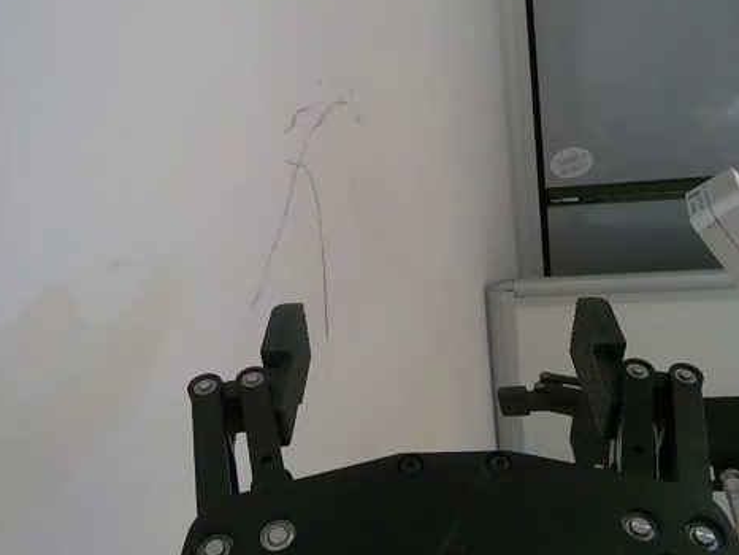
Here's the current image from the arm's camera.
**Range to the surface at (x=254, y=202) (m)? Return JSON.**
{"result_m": 0.303}

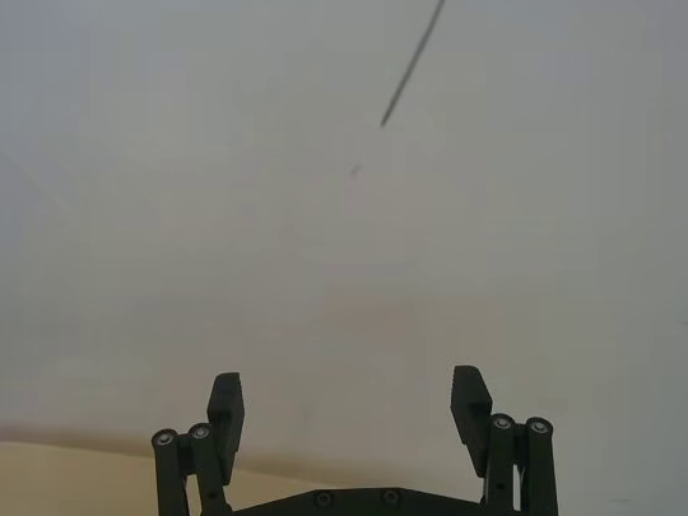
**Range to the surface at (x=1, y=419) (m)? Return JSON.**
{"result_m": 0.285}

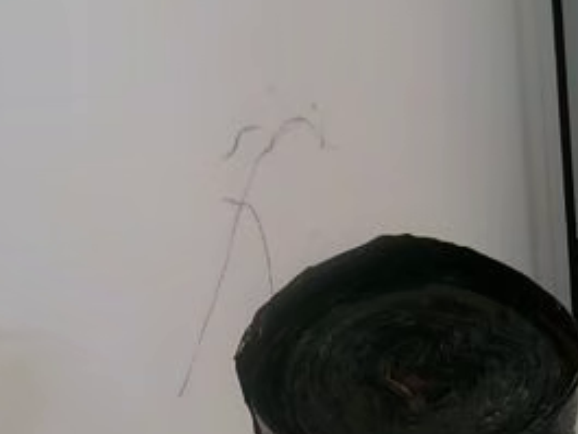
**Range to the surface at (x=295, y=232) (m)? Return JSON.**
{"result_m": 0.396}

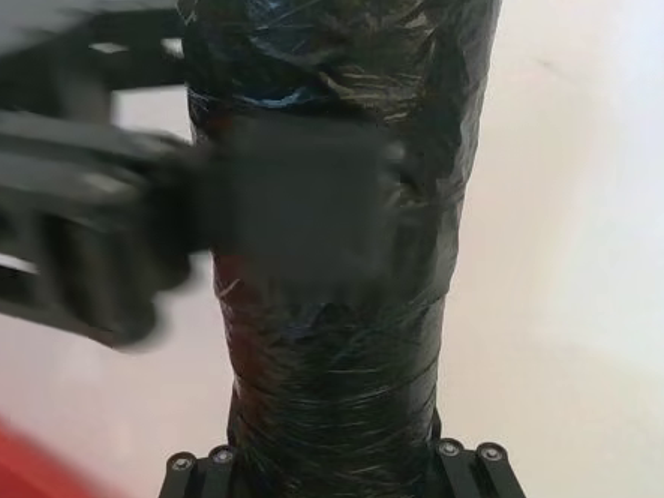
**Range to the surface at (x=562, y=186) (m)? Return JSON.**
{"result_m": 0.219}

